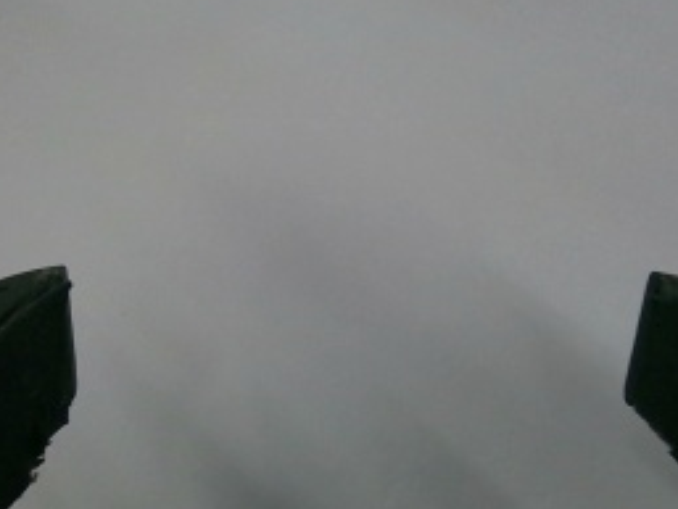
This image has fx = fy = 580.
### camera to point (220, 154) distance pls
[millimeters]
about 181 millimetres

### Depth estimate for point (523, 243), please. [millimeters]
about 163 millimetres

### I'd like the distance from the camera to point (217, 505). [millimeters]
about 121 millimetres

### Hey, which is nearer the camera, point (470, 299) or point (112, 460)?
point (112, 460)

### the depth at point (328, 336)? [millimeters]
about 145 millimetres

### How far off is point (133, 262) from whoever took this picture? [millimeters]
about 156 millimetres

### How far would I have to move to get from point (220, 154) to point (328, 336) in a straight line? [millimeters]
about 73 millimetres

### Estimate how far point (523, 243) lies from point (217, 505) in the physical scene. [millimeters]
about 104 millimetres

